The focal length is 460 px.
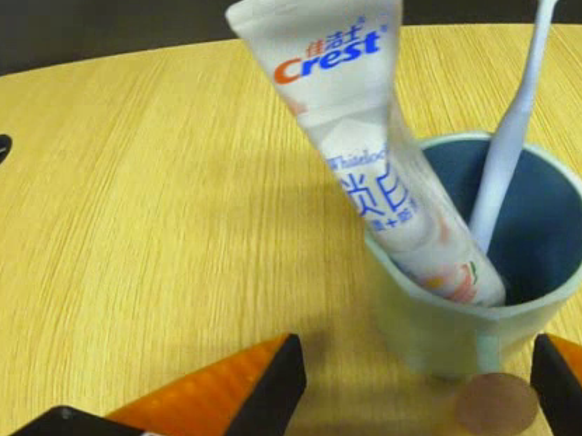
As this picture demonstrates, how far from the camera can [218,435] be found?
3.74 inches

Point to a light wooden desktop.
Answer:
[115, 222]

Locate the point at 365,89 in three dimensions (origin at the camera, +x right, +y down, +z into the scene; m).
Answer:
(0.017, -0.035, 0.102)

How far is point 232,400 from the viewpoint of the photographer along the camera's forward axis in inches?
4.46

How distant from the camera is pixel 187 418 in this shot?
102mm

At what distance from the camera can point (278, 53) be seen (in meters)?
0.104

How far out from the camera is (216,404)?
0.110 meters

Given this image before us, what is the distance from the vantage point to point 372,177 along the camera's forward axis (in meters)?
0.111

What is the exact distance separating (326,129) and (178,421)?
92mm

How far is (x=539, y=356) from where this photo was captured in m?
0.129

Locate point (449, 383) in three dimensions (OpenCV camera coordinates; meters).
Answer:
(0.073, 0.097, 0.202)

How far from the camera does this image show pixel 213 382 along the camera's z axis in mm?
123
